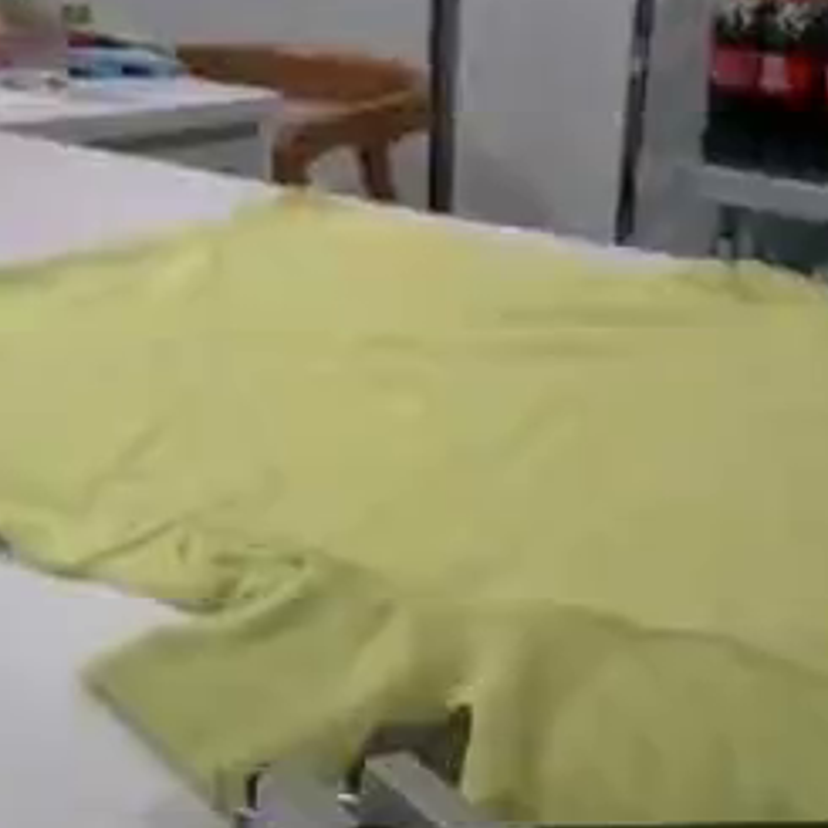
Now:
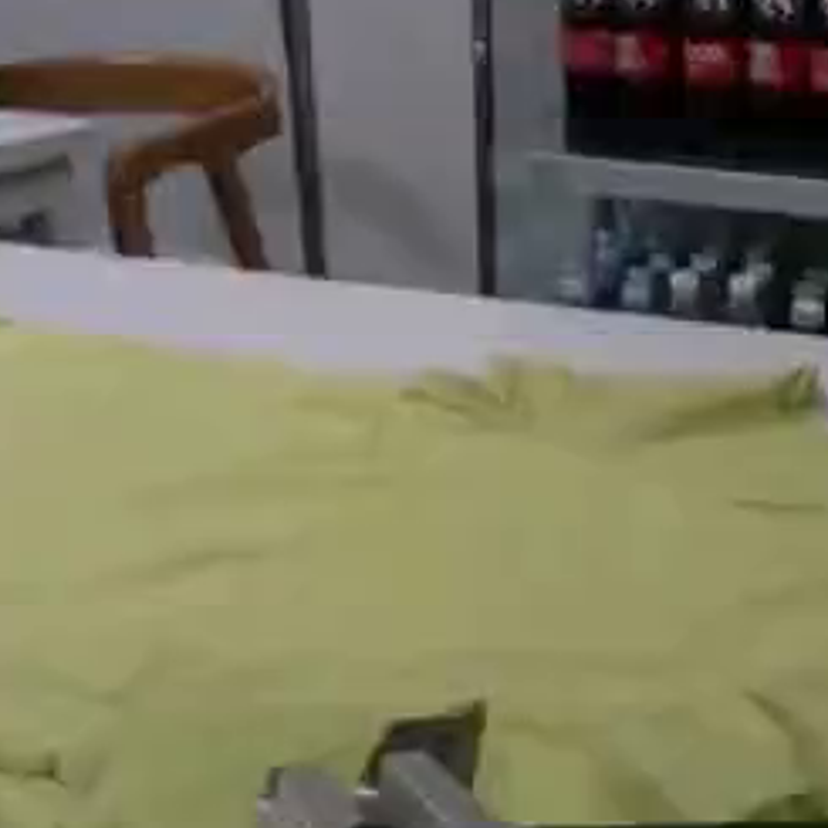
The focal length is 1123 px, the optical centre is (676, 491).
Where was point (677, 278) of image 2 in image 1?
hidden
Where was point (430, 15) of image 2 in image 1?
[575, 29]
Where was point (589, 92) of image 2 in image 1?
[731, 107]
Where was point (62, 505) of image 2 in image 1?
[343, 372]
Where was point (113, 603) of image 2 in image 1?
[406, 442]
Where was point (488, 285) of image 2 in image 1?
hidden
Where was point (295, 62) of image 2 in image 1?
[439, 67]
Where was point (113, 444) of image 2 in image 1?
[373, 334]
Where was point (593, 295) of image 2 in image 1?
hidden
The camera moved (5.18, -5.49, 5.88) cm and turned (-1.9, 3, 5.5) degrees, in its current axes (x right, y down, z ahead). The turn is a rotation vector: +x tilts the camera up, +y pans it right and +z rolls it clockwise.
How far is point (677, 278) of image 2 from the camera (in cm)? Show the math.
Same point in image 1: hidden, so can't triangulate
Depth ≈ 135.6 cm
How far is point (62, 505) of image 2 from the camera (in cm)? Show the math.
Same point in image 1: (343, 372)
Lens distortion: small
Without the rotation = (343, 372) rotated by (1.9, -3, -5.5) degrees = (265, 368)
Disparity in x = 265 - 62 = 203 px
Pixels from centre = 265 - 676 = -411 px
Depth = (focal length × move right - pixels from centre × move ahead) / disparity = (1123 × 5.18 - (-411) × 5.88) / 203 = (5817.14 - (-2416.68)) / 203 = 8233.82 / 203 = 40.6 cm
